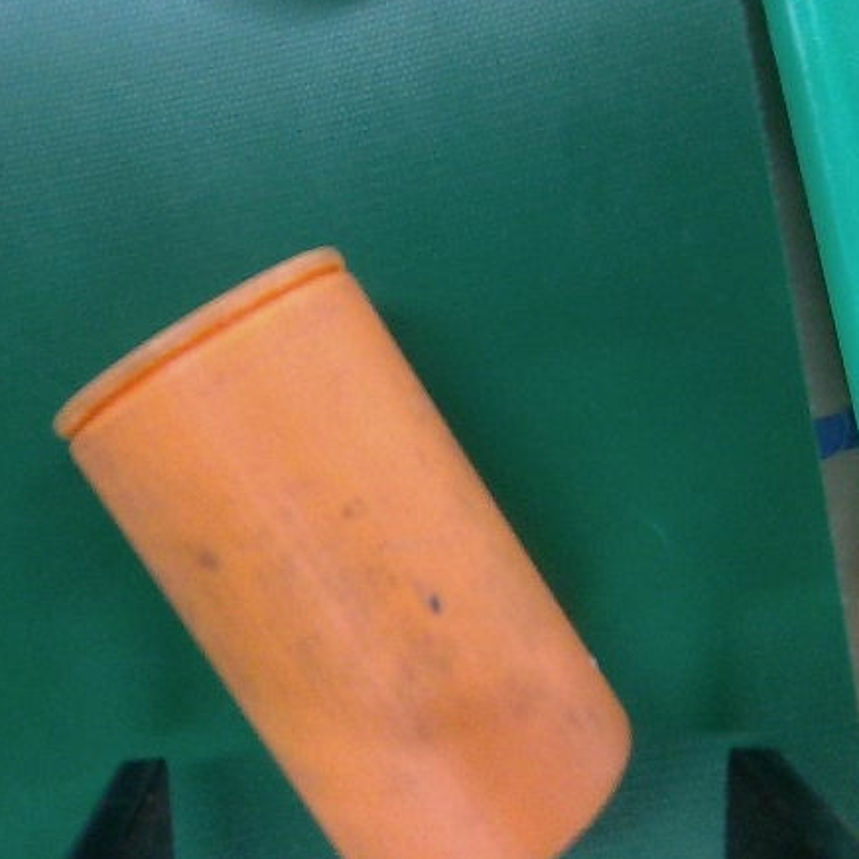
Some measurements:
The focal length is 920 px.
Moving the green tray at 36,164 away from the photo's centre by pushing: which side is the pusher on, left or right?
right
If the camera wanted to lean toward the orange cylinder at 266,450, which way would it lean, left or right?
left
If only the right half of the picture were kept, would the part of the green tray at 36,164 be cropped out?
yes
